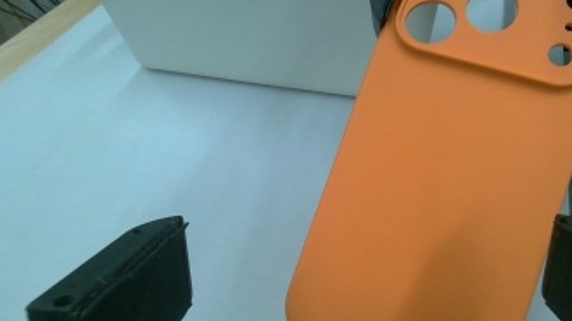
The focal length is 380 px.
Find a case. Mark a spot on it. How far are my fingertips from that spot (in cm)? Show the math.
Where the fingertips would meet: pixel (358, 232), depth ≈ 11.4 cm
Case: pixel (444, 216), depth ≈ 12.4 cm
Forward = object depth - fingertip depth = 12.4 - 11.4 = 1.0 cm
Right of the fingertips ≈ 2.9 cm
Down from the fingertips ≈ -0.4 cm
Distance = √(forward² + right² + down²) = √(1.0² + 2.9² + (-0.4)²) = 3.1 cm
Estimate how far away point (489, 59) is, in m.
0.13
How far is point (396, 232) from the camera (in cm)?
12.6
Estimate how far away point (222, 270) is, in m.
0.23
